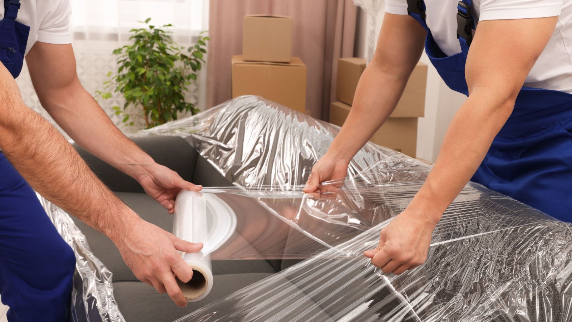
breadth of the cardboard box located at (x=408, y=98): 36 centimeters
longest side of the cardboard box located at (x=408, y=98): 53 centimeters
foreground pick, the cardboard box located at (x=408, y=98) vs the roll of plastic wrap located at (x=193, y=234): the roll of plastic wrap
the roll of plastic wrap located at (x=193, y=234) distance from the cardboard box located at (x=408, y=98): 235 centimeters
